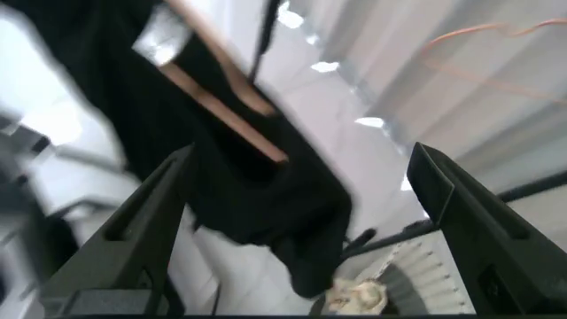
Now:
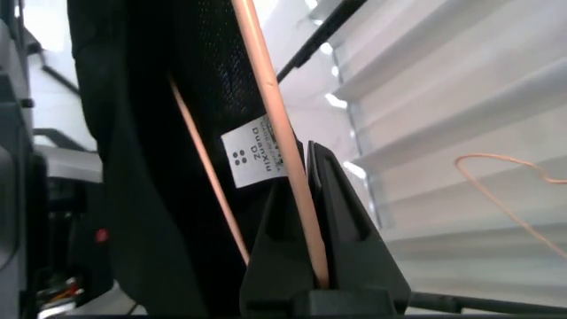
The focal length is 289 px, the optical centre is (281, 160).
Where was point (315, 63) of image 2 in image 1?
[286, 40]
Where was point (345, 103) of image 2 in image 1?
[336, 63]
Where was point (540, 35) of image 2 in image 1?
out of view
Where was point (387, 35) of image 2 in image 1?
out of view
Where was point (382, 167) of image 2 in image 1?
[393, 109]
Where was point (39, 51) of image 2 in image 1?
[49, 145]
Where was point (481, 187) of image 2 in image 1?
[497, 82]
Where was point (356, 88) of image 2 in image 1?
[338, 44]
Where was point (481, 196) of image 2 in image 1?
[502, 91]
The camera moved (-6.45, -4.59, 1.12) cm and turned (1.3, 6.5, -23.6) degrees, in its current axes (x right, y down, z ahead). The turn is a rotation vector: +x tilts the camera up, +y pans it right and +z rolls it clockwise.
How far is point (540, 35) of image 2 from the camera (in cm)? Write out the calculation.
Same point in image 1: out of view, so can't triangulate
Depth by eye ≈ 87.6 cm
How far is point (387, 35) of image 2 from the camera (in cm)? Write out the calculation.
Same point in image 1: out of view, so can't triangulate
Depth by eye ≈ 136.5 cm
